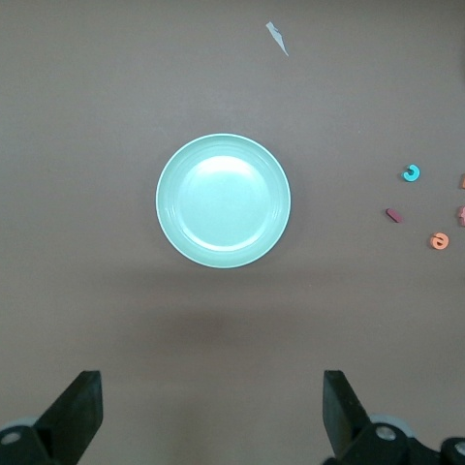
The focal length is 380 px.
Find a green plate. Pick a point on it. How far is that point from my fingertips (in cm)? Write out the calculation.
Where the fingertips would meet: pixel (213, 378), depth ≈ 16.4 cm
Green plate: pixel (223, 201), depth ≈ 57.0 cm
Ahead = object depth − fingertip depth = 57.0 − 16.4 = 40.6 cm
Right of the fingertips ≈ -1.1 cm
Down from the fingertips ≈ -11.6 cm
Distance = √(ahead² + right² + down²) = √(40.6² + (-1.1)² + (-11.6)²) = 42.2 cm
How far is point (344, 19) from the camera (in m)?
0.545
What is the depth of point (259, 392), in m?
0.618
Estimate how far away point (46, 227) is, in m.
0.573
